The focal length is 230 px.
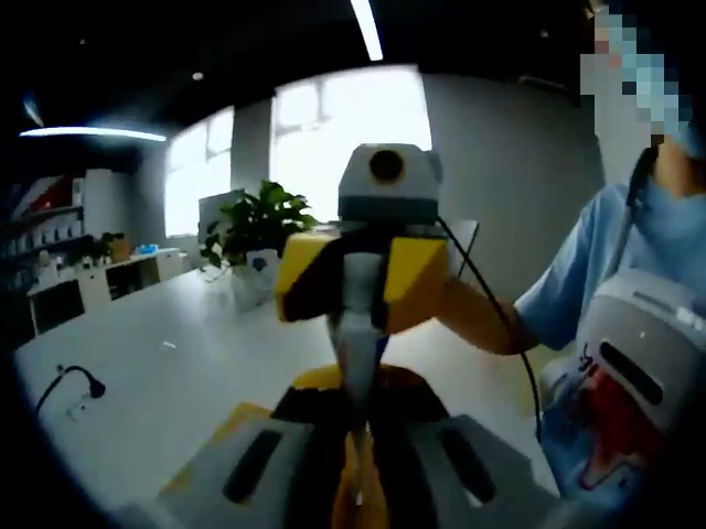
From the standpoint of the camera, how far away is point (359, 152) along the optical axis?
0.160m

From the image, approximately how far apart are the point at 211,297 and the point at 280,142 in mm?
2288

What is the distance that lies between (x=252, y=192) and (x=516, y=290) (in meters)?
3.201

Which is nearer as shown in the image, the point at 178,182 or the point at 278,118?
the point at 278,118

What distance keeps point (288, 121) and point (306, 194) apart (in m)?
0.948

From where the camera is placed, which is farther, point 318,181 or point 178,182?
point 178,182

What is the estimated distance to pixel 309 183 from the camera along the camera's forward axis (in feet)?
7.669

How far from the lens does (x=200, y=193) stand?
2601 millimetres

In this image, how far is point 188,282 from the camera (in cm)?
77.4

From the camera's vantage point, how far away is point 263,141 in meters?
2.282

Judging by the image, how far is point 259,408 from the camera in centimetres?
19.5

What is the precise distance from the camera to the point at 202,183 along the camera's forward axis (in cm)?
256.8

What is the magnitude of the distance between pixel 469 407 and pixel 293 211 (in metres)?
0.738

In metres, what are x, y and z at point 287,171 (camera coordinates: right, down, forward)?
(-0.811, -1.015, 2.350)

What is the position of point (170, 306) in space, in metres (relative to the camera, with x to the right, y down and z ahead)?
(-0.565, 0.133, 0.507)

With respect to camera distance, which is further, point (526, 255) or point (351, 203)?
point (526, 255)

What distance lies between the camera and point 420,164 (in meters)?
0.157

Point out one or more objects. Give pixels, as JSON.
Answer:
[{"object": "toothpaste tube", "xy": [355, 353]}]
